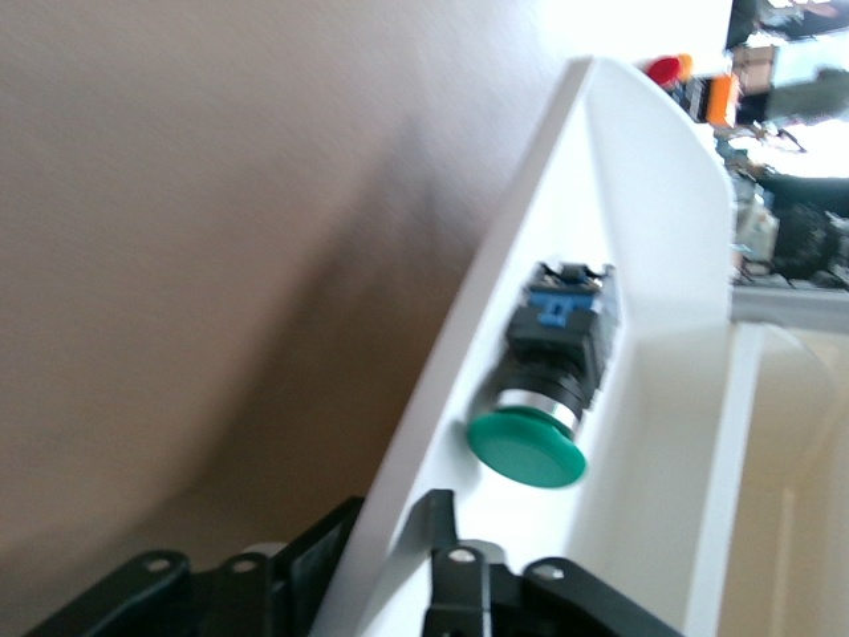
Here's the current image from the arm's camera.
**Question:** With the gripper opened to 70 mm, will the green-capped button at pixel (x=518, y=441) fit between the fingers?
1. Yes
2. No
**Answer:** 1.

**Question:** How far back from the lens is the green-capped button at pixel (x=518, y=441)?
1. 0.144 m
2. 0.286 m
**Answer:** 1.

